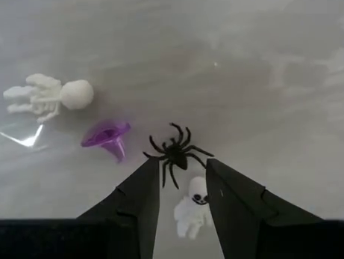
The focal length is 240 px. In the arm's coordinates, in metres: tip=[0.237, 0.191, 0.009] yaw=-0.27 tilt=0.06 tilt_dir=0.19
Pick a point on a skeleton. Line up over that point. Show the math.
Skeleton: at (48, 96)
Going straight down, the gripper lands at: (180, 154)
Error right in the image ≈ -0.060 m
Error up in the image ≈ 0.032 m
Image right, in the arm's axes = (cos(yaw), sin(yaw)) = (cos(-0.27), sin(-0.27)) = (0.964, -0.267)
Image up, in the arm's axes = (-sin(yaw), cos(yaw)) = (0.267, 0.964)
Move = error right * image right + error up * image up = -0.060 * (0.964, -0.267) + 0.032 * (0.267, 0.964) = (-0.049, 0.047) m
Goal = tip + move = (0.237, 0.191) + (-0.049, 0.047) = (0.188, 0.238) m
Length of the move = sqrt((-0.049)^2 + 0.047^2) = 0.068 m
Lined up before moving (within 0.02 m)? 0.068 >= 0.02, so no
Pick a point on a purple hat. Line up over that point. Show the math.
Purple hat: at (107, 135)
Going straight down, the gripper lands at: (180, 154)
Error right in the image ≈ -0.035 m
Error up in the image ≈ 0.011 m
Image right, in the arm's axes = (cos(yaw), sin(yaw)) = (cos(-0.27), sin(-0.27)) = (0.964, -0.267)
Image up, in the arm's axes = (-sin(yaw), cos(yaw)) = (0.267, 0.964)
Move = error right * image right + error up * image up = -0.035 * (0.964, -0.267) + 0.011 * (0.267, 0.964) = (-0.031, 0.020) m
Goal = tip + move = (0.237, 0.191) + (-0.031, 0.020) = (0.206, 0.211) m
Length of the move = sqrt((-0.031)^2 + 0.020^2) = 0.037 m
Lined up before moving (within 0.02 m)? 0.037 >= 0.02, so no
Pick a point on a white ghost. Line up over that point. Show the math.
White ghost: at (192, 210)
Going straight down, the gripper lands at: (180, 154)
Error right in the image ≈ 0.006 m
Error up in the image ≈ -0.028 m
Image right, in the arm's axes = (cos(yaw), sin(yaw)) = (cos(-0.27), sin(-0.27)) = (0.964, -0.267)
Image up, in the arm's axes = (-sin(yaw), cos(yaw)) = (0.267, 0.964)
Move = error right * image right + error up * image up = 0.006 * (0.964, -0.267) + (-0.028) * (0.267, 0.964) = (-0.002, -0.029) m
Goal = tip + move = (0.237, 0.191) + (-0.002, -0.029) = (0.235, 0.162) m
Length of the move = sqrt((-0.002)^2 + (-0.029)^2) = 0.029 m
Lined up before moving (within 0.02 m)? 0.029 >= 0.02, so no
